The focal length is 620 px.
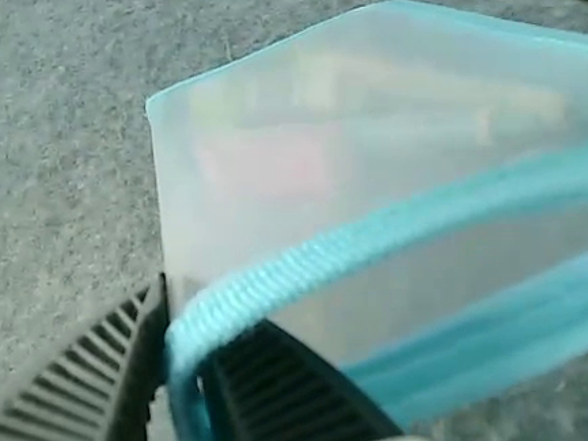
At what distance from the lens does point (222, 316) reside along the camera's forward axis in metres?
0.104

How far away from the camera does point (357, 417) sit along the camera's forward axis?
8.5 centimetres

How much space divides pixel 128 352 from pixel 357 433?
0.037m

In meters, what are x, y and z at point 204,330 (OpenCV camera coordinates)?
(-0.015, 0.018, 0.104)

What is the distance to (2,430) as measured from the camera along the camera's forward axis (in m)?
0.078

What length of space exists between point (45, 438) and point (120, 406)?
0.011 m

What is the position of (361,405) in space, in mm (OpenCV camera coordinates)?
(9, 25, 88)

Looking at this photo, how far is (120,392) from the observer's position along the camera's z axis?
0.286ft

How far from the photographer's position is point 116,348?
9.7 cm

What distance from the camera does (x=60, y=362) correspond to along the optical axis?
9.2 centimetres

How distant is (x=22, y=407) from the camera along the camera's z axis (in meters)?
0.083

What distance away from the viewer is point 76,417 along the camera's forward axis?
8.2 cm

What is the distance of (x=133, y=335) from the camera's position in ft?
0.325

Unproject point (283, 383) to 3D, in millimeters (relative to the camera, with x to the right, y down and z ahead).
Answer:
(-2, 24, 93)
